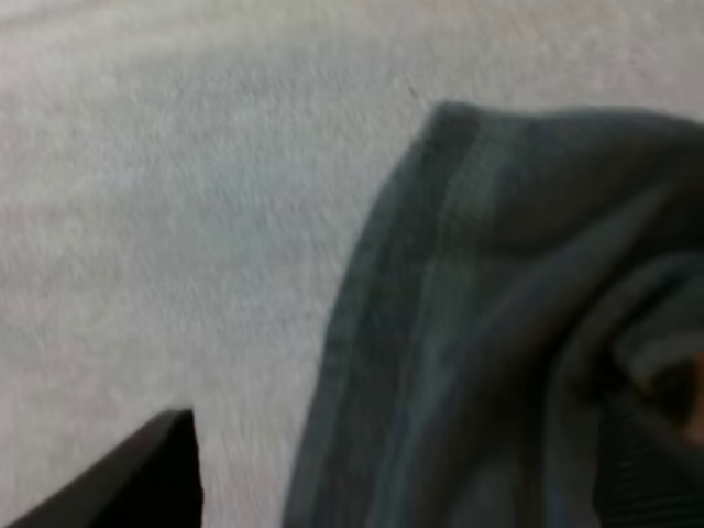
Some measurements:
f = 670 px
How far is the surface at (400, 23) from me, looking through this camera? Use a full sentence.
The range from the camera to the surface at (400, 23) is 0.408m.
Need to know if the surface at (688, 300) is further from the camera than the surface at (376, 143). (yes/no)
no
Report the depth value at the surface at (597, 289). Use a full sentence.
The camera's distance to the surface at (597, 289) comes out to 0.305m.
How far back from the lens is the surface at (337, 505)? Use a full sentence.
The range from the camera to the surface at (337, 505) is 0.341m.
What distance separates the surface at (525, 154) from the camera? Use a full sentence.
The z-distance from the camera to the surface at (525, 154) is 0.338m.
